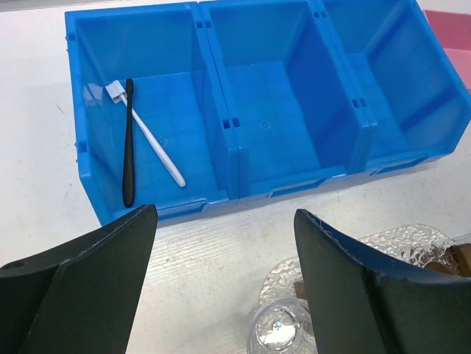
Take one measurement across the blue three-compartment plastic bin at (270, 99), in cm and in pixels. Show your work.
Real span ≈ 44.9 cm
Opposite edges: (75, 119), (463, 84)
Apparent span = √((463 - 75)² + (119 - 84)²) = 390 px
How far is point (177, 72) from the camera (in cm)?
43.6
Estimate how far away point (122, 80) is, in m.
0.420
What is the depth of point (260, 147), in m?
0.415
